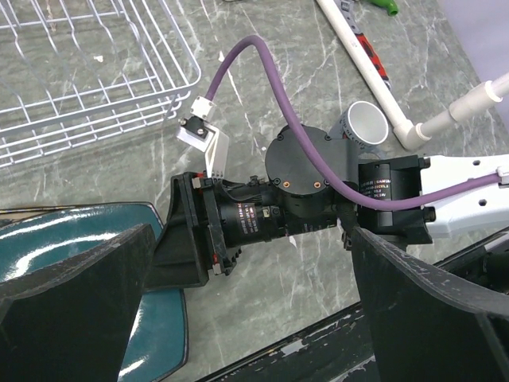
- If the gripper moved left, as seen from its wrist camera, would that carry it toward the white cup?
- No.
- If the dark teal plate at (21, 247) were pushed directly away from the centre of the photo, which way would it move in the image, left or right?
- Left.
- To look directly at the white cup, should a person sharing the camera's viewpoint turn left or right?
- Right.
